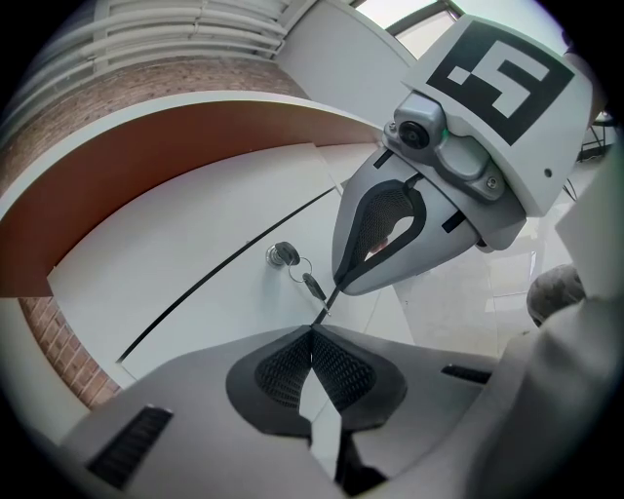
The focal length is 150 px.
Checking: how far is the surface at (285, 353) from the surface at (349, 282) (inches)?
2.6 inches
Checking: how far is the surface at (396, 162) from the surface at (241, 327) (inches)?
7.3 inches
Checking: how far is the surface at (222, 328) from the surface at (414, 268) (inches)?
6.1 inches
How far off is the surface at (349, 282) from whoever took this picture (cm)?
11.1 centimeters
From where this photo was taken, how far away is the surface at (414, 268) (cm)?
7.9 centimeters
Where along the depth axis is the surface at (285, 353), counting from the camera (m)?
0.073 meters
